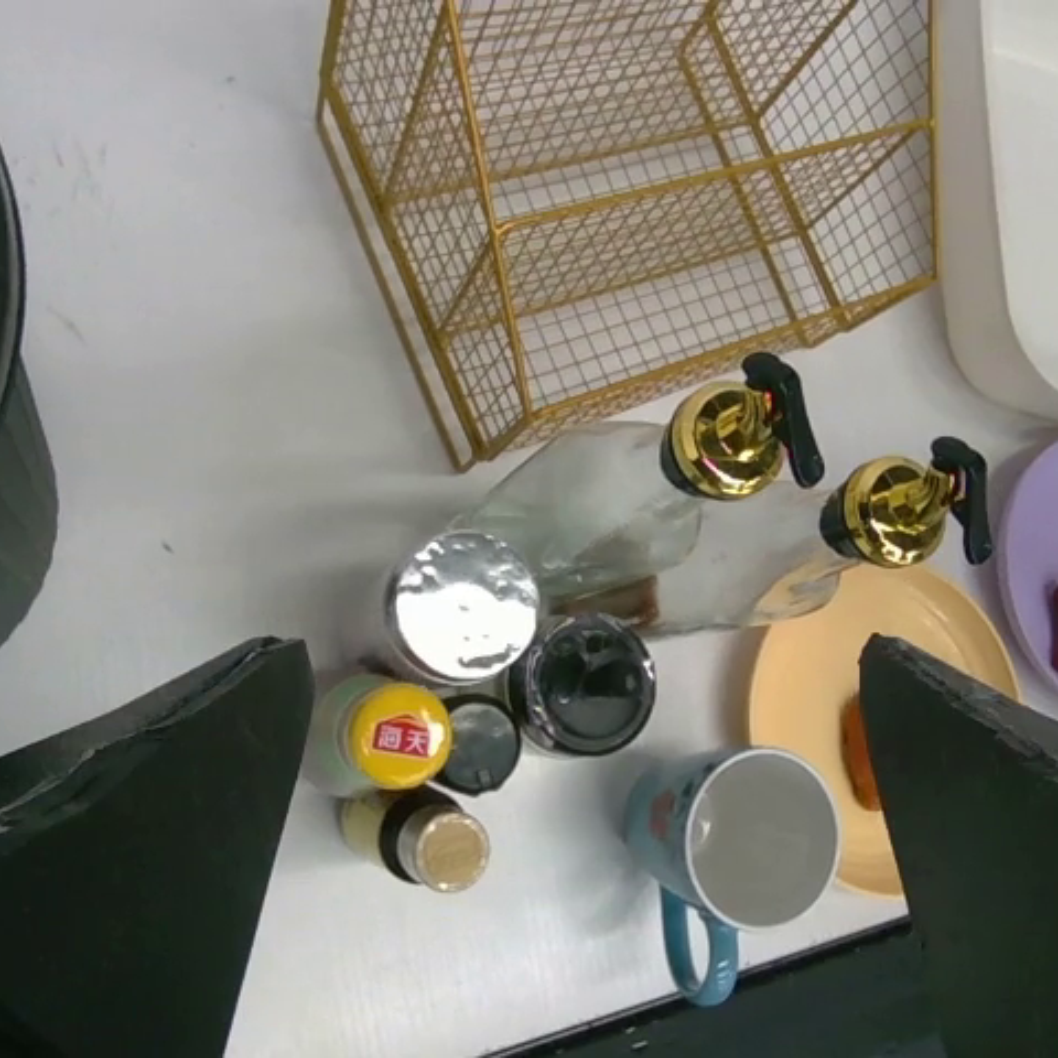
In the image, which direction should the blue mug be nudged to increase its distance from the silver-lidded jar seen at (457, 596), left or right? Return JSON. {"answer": "right"}
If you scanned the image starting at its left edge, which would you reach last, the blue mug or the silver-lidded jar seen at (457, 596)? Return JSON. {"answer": "the blue mug"}
